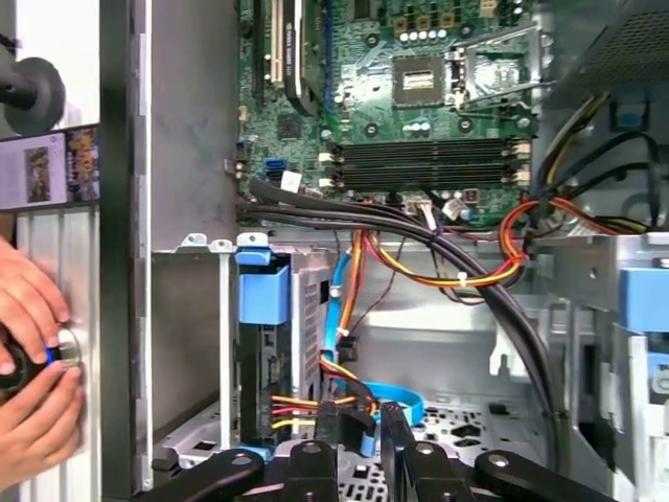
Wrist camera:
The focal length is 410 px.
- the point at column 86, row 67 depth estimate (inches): 16.8
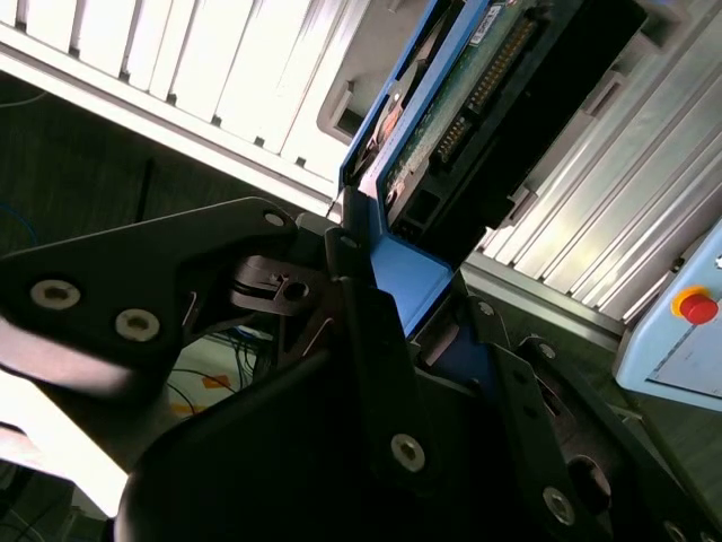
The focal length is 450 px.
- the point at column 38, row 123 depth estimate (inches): 46.6
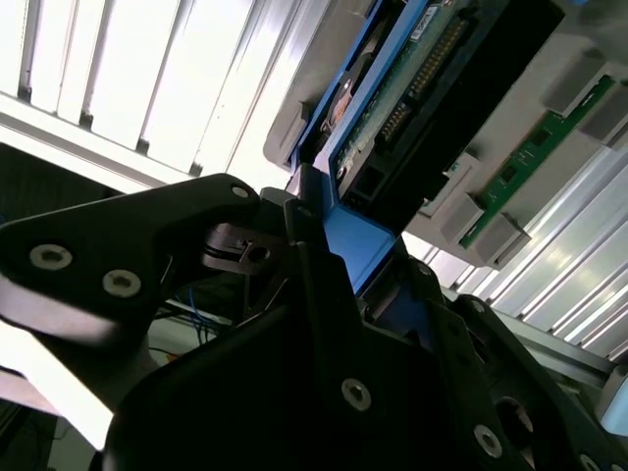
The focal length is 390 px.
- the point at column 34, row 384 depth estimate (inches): 2.6
